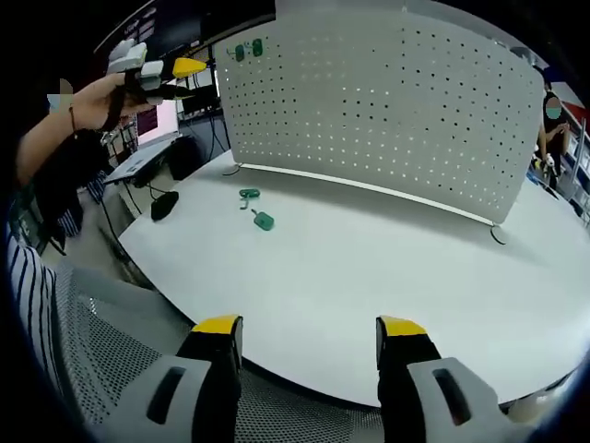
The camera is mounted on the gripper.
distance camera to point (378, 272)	247 millimetres.
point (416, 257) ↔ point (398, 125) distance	227 millimetres.
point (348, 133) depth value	338 millimetres.
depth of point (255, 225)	332 millimetres.
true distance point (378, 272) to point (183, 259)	307 millimetres.
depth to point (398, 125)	285 millimetres.
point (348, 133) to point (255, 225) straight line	245 millimetres.
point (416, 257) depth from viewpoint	258 millimetres.
